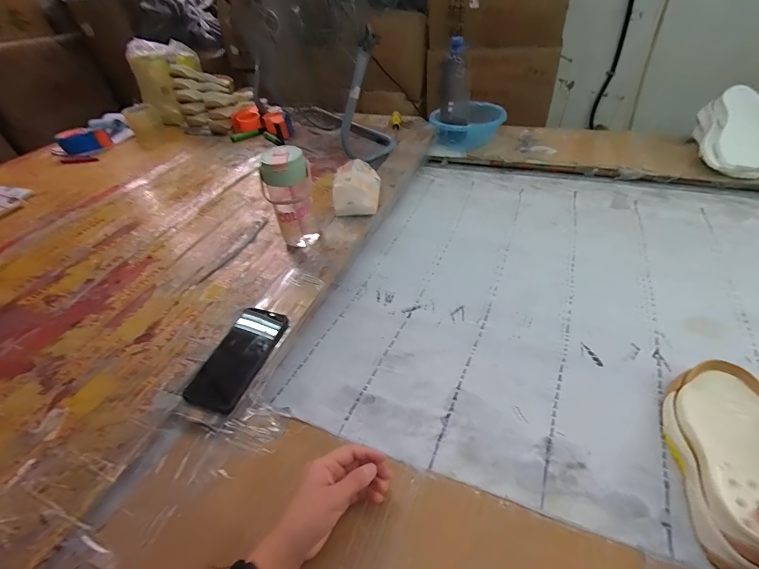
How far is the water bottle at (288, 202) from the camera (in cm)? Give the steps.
Endpoints: (281, 145), (294, 247)
Physical size ≈ 20.4 cm
Apparent size = √((294 − 281)² + (247 − 145)²) = 103 px
Focal length ≈ 350 px
Depth = focal length × physical size ÷ apparent size = 350 × 20.4 ÷ 103 = 69.3 cm
